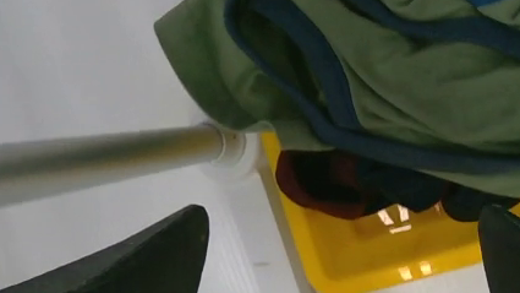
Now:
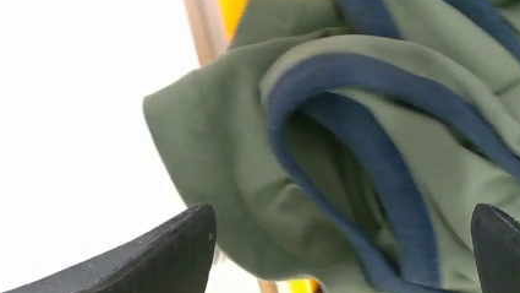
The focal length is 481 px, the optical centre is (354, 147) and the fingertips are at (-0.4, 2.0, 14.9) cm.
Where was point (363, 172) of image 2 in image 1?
[300, 51]
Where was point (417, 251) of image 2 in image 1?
[338, 98]
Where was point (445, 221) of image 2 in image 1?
[355, 72]
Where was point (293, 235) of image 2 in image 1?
[263, 111]
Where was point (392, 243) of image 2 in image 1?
[324, 99]
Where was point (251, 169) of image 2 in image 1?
[229, 65]
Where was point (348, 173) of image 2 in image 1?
[297, 60]
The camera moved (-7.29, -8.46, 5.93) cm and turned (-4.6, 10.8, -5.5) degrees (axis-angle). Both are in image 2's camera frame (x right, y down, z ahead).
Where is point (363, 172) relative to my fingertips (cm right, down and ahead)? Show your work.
Same point in image 1: (300, 51)
Lens distortion: small
Corrected for the turn = (300, 51) rotated by (4.6, -10.8, 5.5) degrees = (215, -4)
Disparity in y = -4 - 172 = -176 px
Pixels from centre = -4 - 147 = -151 px
Depth = (focal length · move down - pixels from centre · move ahead) / disparity = (481 · (-8.46) - (-151) · 5.93) / (-176) = (-4069.26 - (-895.43)) / (-176) = -3173.83 / (-176) = 18.0 cm
Right of the camera = (x - centre x) · depth / focal length = (363 - 354) · 18.0 / 481 = 0.3 cm
Down from the camera = (y - centre y) · depth / focal length = (172 - 147) · 18.0 / 481 = 0.9 cm
Offset = (right, down, depth) - fingertips = (0.3, 0.9, 18.0) - (-0.4, 2.0, 14.9) = (0.7, -1.1, 3.1) cm
If I closed now, would that point be between the fingertips? no
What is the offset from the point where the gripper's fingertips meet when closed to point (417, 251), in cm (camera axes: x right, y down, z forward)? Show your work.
Same point in image 1: (338, 98)
Lens distortion: small
Corrected for the turn = (338, 98) rotated by (4.6, -10.8, 5.5) degrees = (252, 51)
Disparity in y = 51 - 251 = -200 px
Pixels from centre = 51 - 147 = -96 px
Depth = (focal length · move down - pixels from centre · move ahead) / disparity = (481 · (-8.46) - (-96) · 5.93) / (-200) = (-4069.26 - (-569.28)) / (-200) = -3499.98 / (-200) = 17.5 cm
Right of the camera = (x - centre x) · depth / focal length = (417 - 354) · 17.5 / 481 = 2.3 cm
Down from the camera = (y - centre y) · depth / focal length = (251 - 147) · 17.5 / 481 = 3.8 cm
Offset = (right, down, depth) - fingertips = (2.3, 3.8, 17.5) - (-0.4, 2.0, 14.9) = (2.7, 1.8, 2.6) cm
If I closed now, would that point be between the fingertips? no
